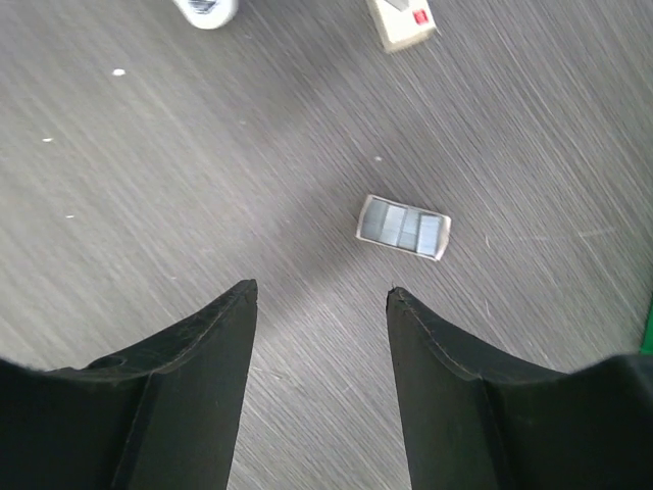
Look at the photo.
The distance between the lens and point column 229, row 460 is 11 cm.
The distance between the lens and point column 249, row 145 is 26 cm.
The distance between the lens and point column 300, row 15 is 25 cm.
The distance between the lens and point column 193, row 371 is 8 cm.
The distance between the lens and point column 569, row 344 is 29 cm.
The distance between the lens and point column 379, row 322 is 28 cm.
